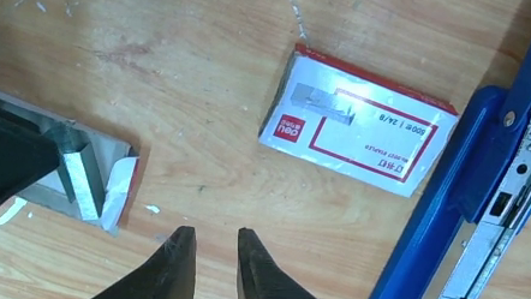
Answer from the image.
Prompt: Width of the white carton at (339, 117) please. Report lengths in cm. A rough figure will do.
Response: approx. 4 centimetres

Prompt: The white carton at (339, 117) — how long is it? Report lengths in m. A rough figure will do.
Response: approx. 0.07 metres

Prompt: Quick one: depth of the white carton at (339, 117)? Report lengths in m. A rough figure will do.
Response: approx. 0.18 metres

